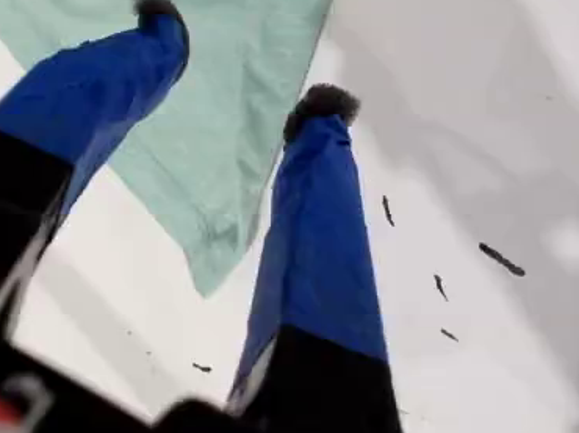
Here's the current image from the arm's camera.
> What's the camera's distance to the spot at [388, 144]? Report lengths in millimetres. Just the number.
254
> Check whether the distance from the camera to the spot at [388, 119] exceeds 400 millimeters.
no
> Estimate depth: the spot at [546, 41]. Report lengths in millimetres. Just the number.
211
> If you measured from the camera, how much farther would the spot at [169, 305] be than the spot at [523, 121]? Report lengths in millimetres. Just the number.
115
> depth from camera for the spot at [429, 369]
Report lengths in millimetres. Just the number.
276
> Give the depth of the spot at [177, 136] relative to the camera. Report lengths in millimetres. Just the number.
304
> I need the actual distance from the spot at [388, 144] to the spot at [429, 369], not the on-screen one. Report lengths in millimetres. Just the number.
83
